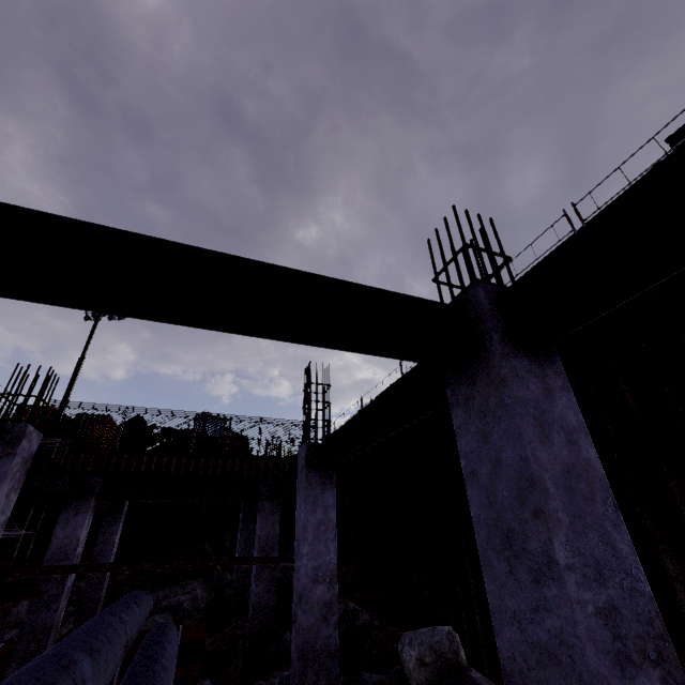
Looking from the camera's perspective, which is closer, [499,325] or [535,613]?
[535,613]

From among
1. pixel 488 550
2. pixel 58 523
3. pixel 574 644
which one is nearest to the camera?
pixel 574 644

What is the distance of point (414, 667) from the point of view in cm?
451

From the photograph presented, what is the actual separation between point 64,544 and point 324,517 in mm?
7134

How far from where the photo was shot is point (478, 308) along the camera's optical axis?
8.59 feet

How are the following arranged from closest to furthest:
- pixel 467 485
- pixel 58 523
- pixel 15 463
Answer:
pixel 467 485 → pixel 15 463 → pixel 58 523

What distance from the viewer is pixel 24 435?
5.20m

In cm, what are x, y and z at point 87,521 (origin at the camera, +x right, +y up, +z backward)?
(-663, -466, -890)

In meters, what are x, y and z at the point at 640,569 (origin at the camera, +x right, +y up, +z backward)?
(1.66, -1.27, -1.91)

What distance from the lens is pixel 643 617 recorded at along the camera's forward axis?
69.7 inches

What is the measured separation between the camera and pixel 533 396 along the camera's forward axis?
7.48ft

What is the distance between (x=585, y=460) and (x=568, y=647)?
3.26 ft

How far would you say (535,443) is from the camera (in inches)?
82.0

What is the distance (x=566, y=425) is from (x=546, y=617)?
3.56 feet

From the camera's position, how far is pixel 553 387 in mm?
2396

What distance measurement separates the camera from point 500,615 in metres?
2.03

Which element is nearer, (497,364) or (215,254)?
(215,254)

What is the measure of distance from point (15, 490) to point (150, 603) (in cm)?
354

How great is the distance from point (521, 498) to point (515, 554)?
327 millimetres

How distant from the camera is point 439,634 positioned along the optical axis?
4.59m

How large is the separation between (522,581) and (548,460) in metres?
0.69

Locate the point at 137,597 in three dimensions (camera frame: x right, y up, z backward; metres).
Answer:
(-3.70, -4.61, -6.19)

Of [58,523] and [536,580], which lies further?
[58,523]
